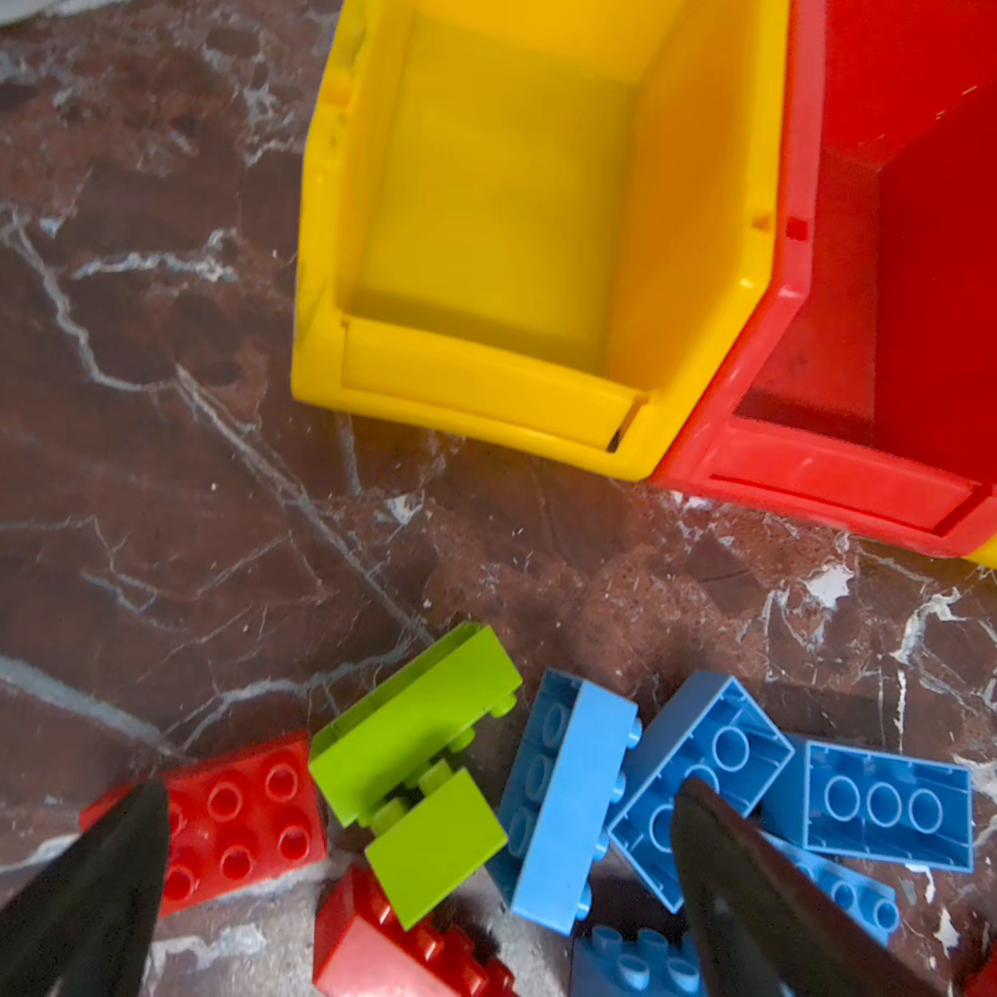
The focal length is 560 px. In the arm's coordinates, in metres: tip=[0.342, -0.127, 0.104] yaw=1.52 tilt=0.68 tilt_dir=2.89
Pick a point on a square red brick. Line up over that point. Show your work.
Square red brick: pixel (245, 811)
Going straight down, the gripper lands at: (375, 737)
Error right in the picture ≈ -0.036 m
Error up in the picture ≈ -0.020 m
Picture right, in the arm's axes = (cos(yaw), sin(yaw)) = (cos(1.52), sin(1.52)) = (0.051, 0.999)
Picture up, in the arm's axes = (-sin(yaw), cos(yaw)) = (-0.999, 0.051)
Move = error right · picture right + error up · picture up = -0.036 · (0.051, 0.999) + (-0.020) · (-0.999, 0.051) = (0.018, -0.037) m
Goal = tip + move = (0.342, -0.127) + (0.018, -0.037) = (0.360, -0.164) m
Length of the move = √(0.018² + (-0.037)²) = 0.041 m
Lined up already (within 0.02 m)? 0.041 ≥ 0.02, so no
